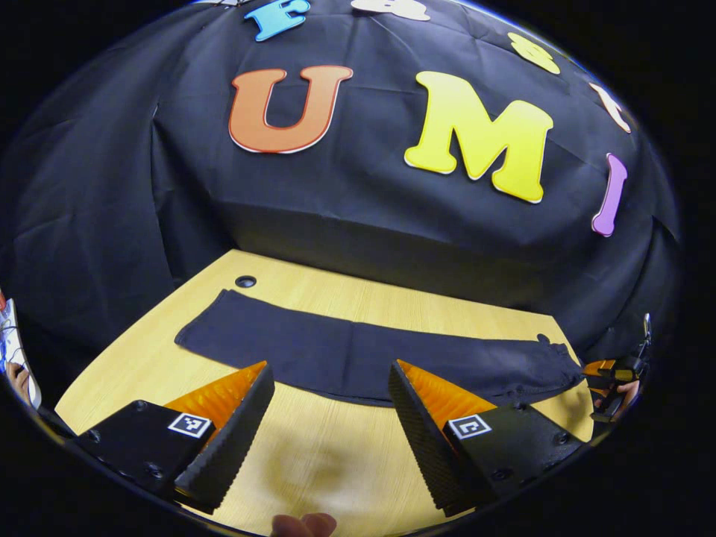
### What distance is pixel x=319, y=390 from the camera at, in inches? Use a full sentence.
The distance from the camera to pixel x=319, y=390 is 12.5 inches.

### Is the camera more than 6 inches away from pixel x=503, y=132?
Yes.

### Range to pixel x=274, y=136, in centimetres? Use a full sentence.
Measured from the camera, pixel x=274, y=136 is 44.9 centimetres away.

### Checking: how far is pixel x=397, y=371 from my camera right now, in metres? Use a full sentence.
Measured from the camera, pixel x=397, y=371 is 0.133 metres away.

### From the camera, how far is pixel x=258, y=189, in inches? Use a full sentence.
In camera coordinates, pixel x=258, y=189 has a depth of 20.3 inches.

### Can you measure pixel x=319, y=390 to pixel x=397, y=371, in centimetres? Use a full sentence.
Pixel x=397, y=371 lies at a distance from pixel x=319, y=390 of about 24.5 centimetres.

